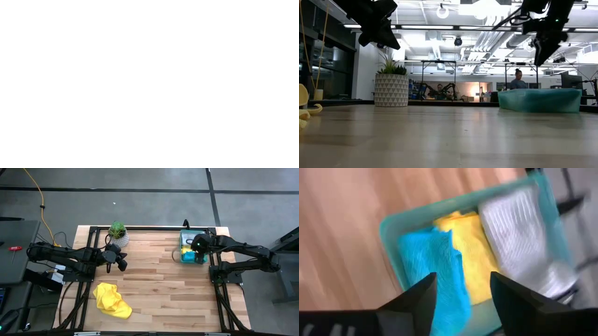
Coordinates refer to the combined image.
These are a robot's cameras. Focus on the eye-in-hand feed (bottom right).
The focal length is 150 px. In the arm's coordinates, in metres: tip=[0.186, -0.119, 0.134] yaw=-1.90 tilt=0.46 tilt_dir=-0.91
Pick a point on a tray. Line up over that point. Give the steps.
Tray: at (388, 226)
Going straight down, the gripper lands at: (434, 266)
Offset right in the picture: about -0.072 m
Offset up in the picture: about 0.061 m
Picture right, in the arm's axes = (cos(yaw), sin(yaw)) = (cos(-1.90), sin(-1.90)) = (-0.323, -0.946)
Picture up, in the arm's axes = (-sin(yaw), cos(yaw)) = (0.946, -0.323)
Move = offset right * picture right + offset up * picture up = -0.072 * (-0.323, -0.946) + 0.061 * (0.946, -0.323) = (0.081, 0.048) m
New position = tip + move = (0.186, -0.119) + (0.081, 0.048) = (0.267, -0.071) m
Distance to move = sqrt(0.081^2 + 0.048^2) = 0.094 m
Already lined up (within 0.02 m)? 0.094 >= 0.02, so no
